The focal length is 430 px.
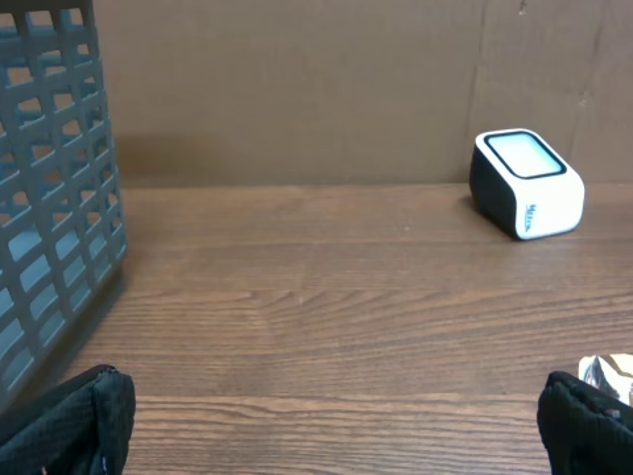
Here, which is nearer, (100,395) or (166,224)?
(100,395)

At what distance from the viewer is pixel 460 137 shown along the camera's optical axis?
58.7 centimetres

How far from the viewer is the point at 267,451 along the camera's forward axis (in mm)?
265

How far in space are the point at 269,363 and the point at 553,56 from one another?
505 millimetres

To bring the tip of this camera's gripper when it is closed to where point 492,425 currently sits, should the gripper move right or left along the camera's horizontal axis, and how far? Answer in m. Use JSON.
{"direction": "right", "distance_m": 0.111}

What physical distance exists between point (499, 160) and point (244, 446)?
0.390m

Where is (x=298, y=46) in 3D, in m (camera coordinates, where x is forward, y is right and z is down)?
(0.553, -0.022, -0.246)

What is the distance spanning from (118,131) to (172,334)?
0.399 meters

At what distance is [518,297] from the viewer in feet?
1.250

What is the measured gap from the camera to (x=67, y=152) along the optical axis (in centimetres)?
30.3

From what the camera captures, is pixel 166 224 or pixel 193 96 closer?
pixel 166 224

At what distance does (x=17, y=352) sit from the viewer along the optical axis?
26.8 centimetres

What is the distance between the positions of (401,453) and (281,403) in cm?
8.7

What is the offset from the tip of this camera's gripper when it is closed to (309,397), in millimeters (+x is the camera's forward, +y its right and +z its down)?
(204, -8, 78)

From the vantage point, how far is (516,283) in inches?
15.78

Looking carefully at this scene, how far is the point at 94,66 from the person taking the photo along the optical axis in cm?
33.0

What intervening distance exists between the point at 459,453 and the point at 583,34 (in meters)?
0.517

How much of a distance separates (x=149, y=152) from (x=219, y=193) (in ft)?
0.433

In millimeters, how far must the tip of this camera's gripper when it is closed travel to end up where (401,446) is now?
199

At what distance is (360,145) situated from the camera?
0.609 metres

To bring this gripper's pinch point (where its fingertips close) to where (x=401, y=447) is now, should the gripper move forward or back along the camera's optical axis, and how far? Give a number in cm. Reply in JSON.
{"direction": "forward", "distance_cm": 16.7}

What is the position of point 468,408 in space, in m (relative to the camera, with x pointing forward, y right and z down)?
(0.283, 0.103, 0.115)

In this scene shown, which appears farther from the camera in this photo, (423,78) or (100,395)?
(423,78)

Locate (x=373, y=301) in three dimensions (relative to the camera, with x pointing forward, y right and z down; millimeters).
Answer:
(388, 52, 58)

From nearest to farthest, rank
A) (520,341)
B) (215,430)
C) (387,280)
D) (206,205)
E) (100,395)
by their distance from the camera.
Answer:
(100,395), (215,430), (520,341), (387,280), (206,205)

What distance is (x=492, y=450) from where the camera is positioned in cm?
25.6

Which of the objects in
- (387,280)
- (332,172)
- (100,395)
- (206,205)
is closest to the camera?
(100,395)
